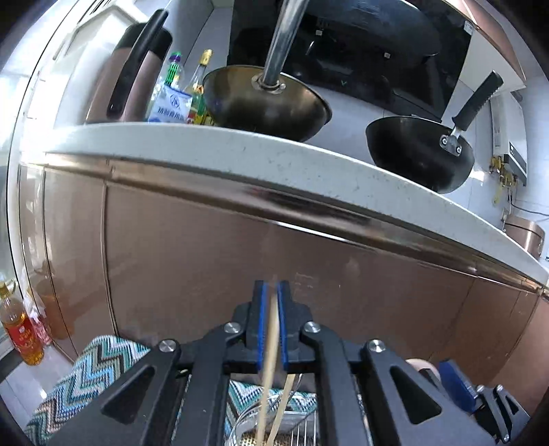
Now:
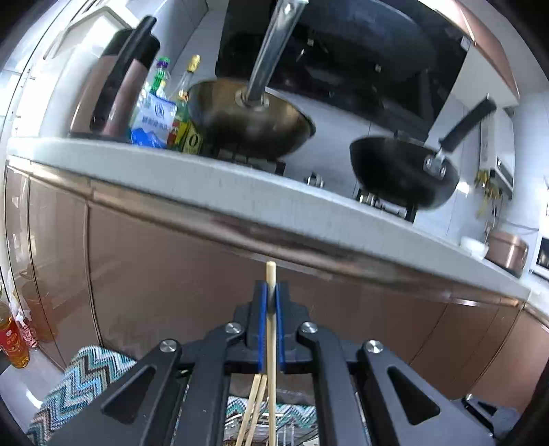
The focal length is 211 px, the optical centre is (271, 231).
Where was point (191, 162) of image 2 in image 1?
[212, 130]
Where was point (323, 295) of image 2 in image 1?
[351, 266]
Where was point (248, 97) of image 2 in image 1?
[264, 81]
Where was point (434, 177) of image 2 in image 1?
[451, 154]
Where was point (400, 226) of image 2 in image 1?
[425, 190]
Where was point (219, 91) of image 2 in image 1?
[235, 76]
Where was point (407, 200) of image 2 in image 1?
[426, 181]
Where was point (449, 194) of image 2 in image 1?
[466, 175]
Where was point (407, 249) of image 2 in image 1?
[433, 217]
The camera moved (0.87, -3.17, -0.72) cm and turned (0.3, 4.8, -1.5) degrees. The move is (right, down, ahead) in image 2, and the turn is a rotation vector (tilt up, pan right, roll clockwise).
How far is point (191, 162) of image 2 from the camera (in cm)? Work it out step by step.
Same point in image 1: (212, 130)
Lens distortion: too large to triangulate
Depth by eye ≈ 19.0 cm
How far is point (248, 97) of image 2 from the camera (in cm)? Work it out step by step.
Same point in image 1: (264, 81)
Lens distortion: too large to triangulate
Depth by eye ≈ 30.7 cm
